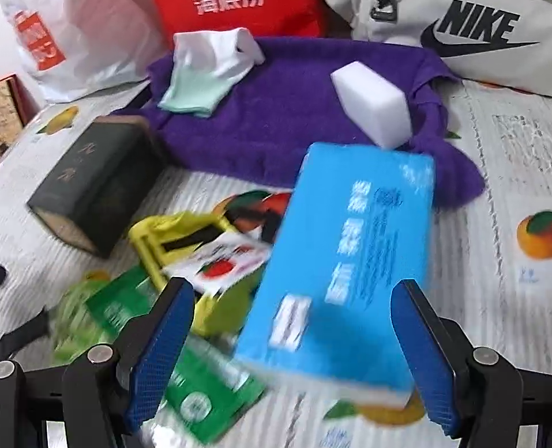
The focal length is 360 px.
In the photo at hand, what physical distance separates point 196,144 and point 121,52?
0.869 feet

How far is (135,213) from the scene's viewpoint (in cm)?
31.4

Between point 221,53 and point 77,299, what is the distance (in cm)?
32.3

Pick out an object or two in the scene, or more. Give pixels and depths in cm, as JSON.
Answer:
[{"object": "purple towel", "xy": [286, 124], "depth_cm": 34.9}]

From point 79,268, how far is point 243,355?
205 mm

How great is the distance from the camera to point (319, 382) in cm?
15.7

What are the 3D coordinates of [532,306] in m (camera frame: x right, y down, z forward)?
(0.174, 0.062, 0.194)

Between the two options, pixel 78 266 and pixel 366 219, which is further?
pixel 78 266

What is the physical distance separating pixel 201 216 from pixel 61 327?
13.9cm

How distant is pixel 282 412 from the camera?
0.192m

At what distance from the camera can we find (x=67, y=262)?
295 mm

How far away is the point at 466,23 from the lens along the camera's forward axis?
0.979ft

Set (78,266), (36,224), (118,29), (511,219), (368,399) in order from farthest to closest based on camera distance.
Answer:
1. (118,29)
2. (36,224)
3. (78,266)
4. (511,219)
5. (368,399)

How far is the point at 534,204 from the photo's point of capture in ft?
0.784

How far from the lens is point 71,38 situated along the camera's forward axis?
380 millimetres

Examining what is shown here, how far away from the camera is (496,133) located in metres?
0.295

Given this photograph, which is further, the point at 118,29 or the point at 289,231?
the point at 118,29

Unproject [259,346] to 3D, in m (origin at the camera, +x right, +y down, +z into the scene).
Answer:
(-0.008, 0.060, 0.166)
